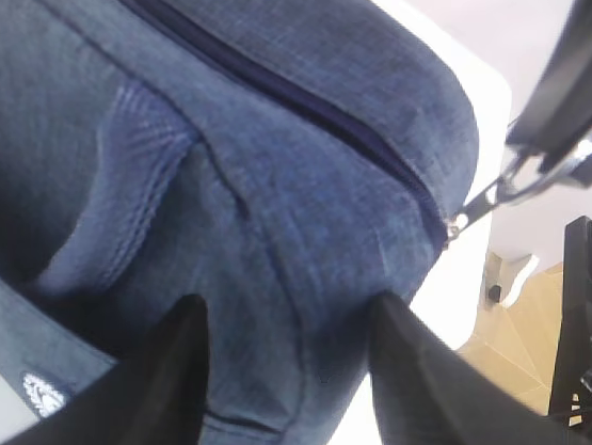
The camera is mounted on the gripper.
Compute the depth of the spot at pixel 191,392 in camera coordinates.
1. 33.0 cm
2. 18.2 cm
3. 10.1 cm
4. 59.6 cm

3

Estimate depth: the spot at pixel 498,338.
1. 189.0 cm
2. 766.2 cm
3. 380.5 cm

1

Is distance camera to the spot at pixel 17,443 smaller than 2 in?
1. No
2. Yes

1

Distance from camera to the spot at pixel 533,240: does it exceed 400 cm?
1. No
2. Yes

1

